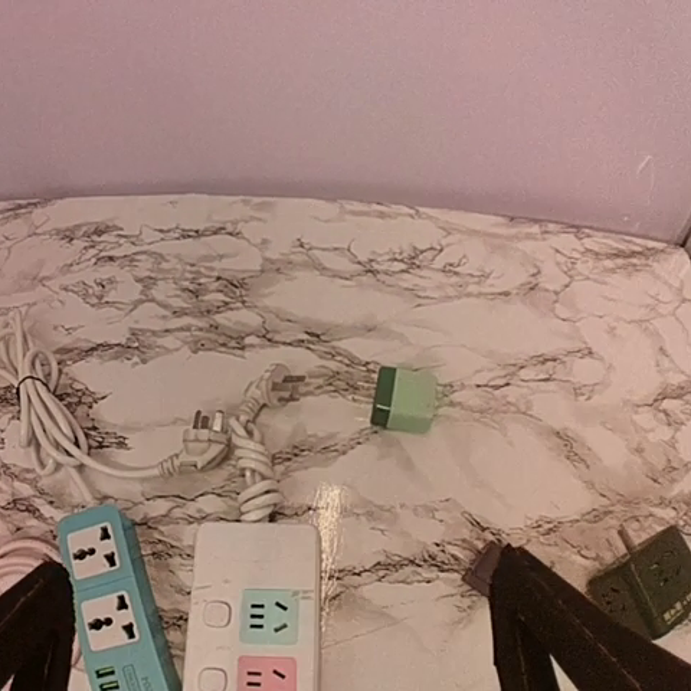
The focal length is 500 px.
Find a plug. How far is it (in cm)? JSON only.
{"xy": [206, 439], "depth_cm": 33.9}
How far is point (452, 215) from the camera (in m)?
0.504
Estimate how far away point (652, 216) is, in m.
0.455
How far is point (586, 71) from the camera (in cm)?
35.8
